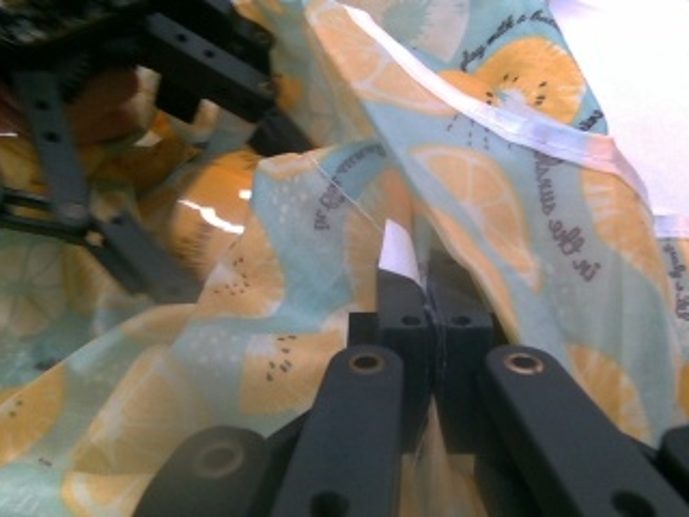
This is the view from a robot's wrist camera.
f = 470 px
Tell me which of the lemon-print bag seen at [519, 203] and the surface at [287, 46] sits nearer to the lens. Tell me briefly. Closer: the lemon-print bag seen at [519, 203]
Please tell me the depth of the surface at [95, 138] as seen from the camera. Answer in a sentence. The surface at [95, 138] sits about 19.1 cm away.
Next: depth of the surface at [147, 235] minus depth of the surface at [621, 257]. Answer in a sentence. The surface at [147, 235] is 5.6 cm farther back.
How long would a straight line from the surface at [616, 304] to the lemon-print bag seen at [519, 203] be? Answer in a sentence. It comes to 2.9 cm.
